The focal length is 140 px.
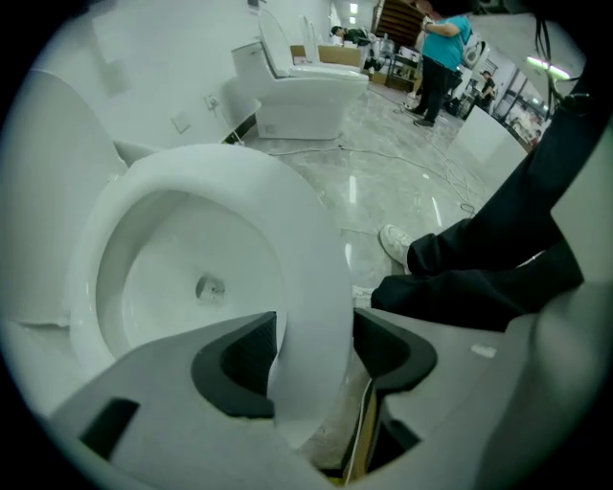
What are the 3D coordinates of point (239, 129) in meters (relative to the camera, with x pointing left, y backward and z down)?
(0.499, -0.830, -0.828)

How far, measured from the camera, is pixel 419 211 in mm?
617

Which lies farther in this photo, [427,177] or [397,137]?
[397,137]

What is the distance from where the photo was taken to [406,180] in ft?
2.304

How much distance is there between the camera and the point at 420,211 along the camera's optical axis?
61.4cm

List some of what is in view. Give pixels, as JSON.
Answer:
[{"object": "teal shirt", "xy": [441, 57]}]

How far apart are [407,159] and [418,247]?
0.767 meters

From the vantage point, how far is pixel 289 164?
73.8 cm

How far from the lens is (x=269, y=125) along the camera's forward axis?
0.779m

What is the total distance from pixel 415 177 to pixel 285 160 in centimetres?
77.8

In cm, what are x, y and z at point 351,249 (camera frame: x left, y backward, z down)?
(-16.2, -54.2, 2.2)

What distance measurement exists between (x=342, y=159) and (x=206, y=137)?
2.582 feet

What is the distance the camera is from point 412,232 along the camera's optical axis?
570 millimetres

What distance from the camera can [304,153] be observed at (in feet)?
2.543

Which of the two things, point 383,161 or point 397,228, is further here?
point 383,161

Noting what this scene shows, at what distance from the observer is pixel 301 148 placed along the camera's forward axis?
31.37 inches

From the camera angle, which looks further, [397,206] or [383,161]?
[383,161]

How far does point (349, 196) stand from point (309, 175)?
0.755ft
